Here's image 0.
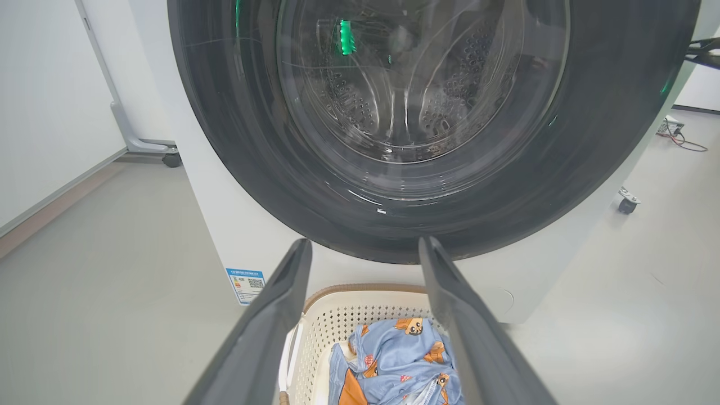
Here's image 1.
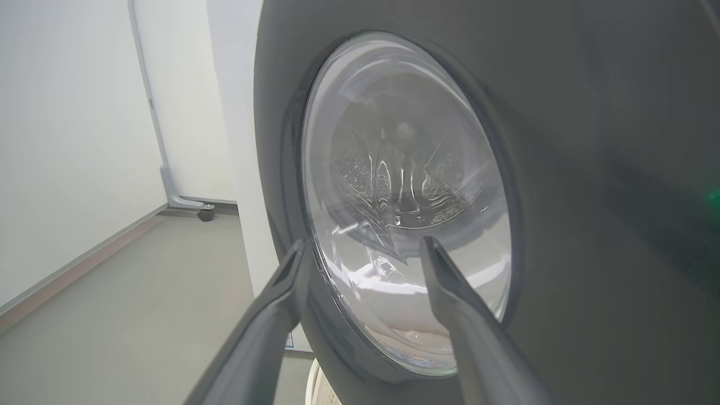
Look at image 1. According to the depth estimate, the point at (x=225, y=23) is 0.309 m from the camera.
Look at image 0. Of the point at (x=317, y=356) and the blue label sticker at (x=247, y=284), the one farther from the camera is the blue label sticker at (x=247, y=284).
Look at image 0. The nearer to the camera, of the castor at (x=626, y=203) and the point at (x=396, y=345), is the point at (x=396, y=345).
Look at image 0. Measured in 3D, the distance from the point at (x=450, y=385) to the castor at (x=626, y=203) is 0.879 m.
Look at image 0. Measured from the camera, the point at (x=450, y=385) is 0.355 m away.
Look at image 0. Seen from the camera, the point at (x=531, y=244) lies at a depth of 0.370 m.
